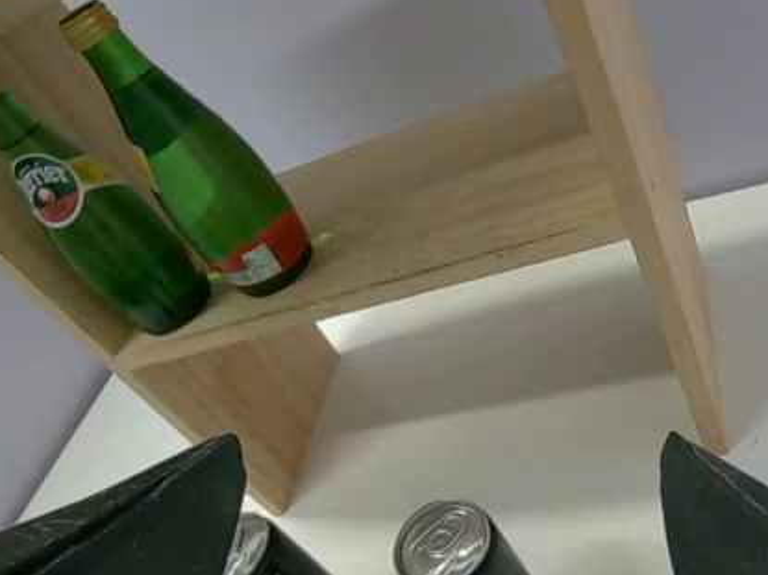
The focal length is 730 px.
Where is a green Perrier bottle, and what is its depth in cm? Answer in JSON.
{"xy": [111, 235], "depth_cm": 45.4}
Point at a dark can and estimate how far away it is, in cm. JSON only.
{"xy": [456, 564], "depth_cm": 36.1}
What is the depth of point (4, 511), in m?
0.86
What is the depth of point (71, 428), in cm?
93.4
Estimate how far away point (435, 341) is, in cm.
72.8
